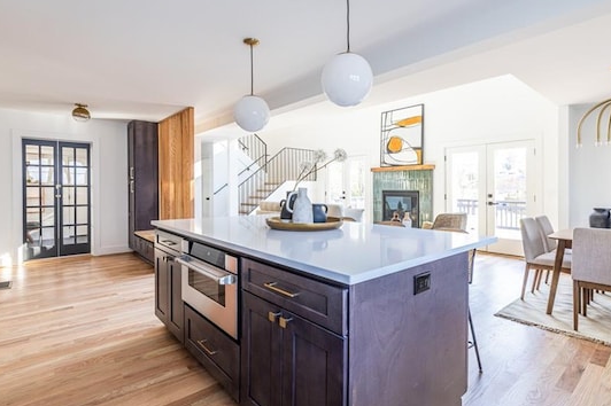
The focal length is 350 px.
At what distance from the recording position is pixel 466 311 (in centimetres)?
169

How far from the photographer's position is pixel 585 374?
2.15 metres

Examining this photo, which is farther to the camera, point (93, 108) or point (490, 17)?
point (93, 108)

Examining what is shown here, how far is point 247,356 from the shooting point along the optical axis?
5.39 ft

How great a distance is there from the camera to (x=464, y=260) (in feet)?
5.45

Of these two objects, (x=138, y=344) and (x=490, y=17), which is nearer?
(x=490, y=17)

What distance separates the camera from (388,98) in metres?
4.14

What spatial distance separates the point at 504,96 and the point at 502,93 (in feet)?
0.25

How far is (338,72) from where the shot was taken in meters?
1.94

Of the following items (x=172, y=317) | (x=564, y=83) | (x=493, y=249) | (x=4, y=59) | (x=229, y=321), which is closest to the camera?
(x=229, y=321)

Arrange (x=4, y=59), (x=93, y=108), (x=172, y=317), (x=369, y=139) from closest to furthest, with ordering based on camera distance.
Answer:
(x=172, y=317)
(x=4, y=59)
(x=93, y=108)
(x=369, y=139)

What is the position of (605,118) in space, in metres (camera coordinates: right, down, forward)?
(4.11, -1.16, 4.71)

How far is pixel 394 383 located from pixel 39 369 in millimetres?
2294

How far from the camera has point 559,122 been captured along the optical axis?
15.8ft

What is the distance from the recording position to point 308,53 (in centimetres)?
293

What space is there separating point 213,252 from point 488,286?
3.48 m

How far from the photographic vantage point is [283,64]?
10.5 ft

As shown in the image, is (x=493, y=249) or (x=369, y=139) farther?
(x=369, y=139)

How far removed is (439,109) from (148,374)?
634 centimetres

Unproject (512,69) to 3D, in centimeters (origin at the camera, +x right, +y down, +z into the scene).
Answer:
(195, -126, 323)

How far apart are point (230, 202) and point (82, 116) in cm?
280

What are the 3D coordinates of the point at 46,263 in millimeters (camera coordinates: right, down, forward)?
(-3980, 925, 5338)

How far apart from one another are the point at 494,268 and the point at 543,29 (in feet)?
12.1
